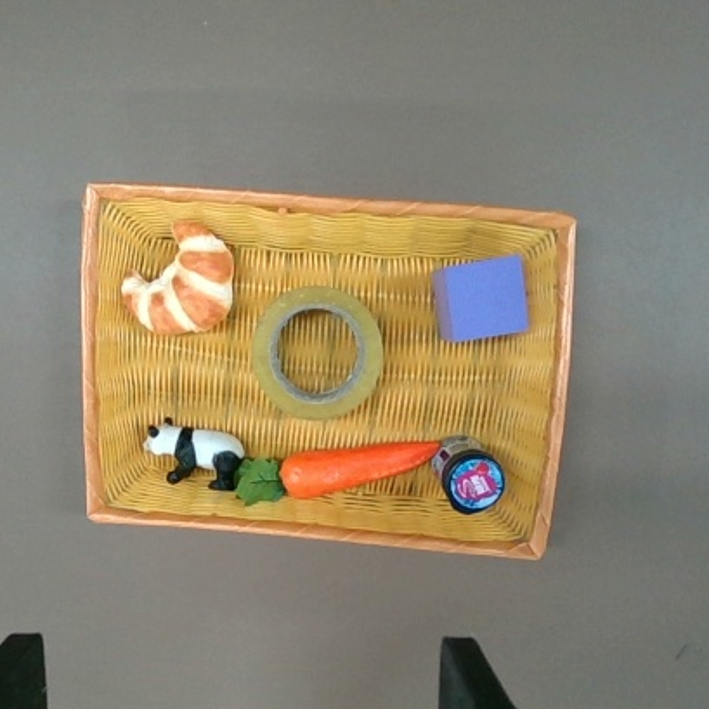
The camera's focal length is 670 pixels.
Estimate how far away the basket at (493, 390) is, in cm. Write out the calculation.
Physical span: about 39.7 cm
Edge pixels: (83, 355), (566, 385)
Span in pixels = sqrt((566 - 83)^2 + (385 - 355)^2) = 484 px
Depth = focal length * physical span / span in pixels = 670 * 39.7 / 484 = 55.0 cm
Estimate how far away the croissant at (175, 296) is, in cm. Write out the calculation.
Physical span: about 9.6 cm
Edge pixels: (147, 328), (222, 245)
Span in pixels = sqrt((222 - 147)^2 + (328 - 245)^2) = 112 px
Depth = focal length * physical span / span in pixels = 670 * 9.6 / 112 = 57.4 cm
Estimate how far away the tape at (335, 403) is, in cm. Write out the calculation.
Physical span: about 11.0 cm
Edge pixels: (317, 286), (317, 418)
Span in pixels = 418 - 286 = 132 px
Depth = focal length * physical span / span in pixels = 670 * 11.0 / 132 = 55.8 cm
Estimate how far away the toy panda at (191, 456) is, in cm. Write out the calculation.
Physical span: about 8.6 cm
Edge pixels: (143, 444), (236, 468)
Span in pixels = sqrt((236 - 143)^2 + (468 - 444)^2) = 96 px
Depth = focal length * physical span / span in pixels = 670 * 8.6 / 96 = 60.0 cm
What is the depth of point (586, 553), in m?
0.62
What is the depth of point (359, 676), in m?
0.65
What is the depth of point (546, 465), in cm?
55.0
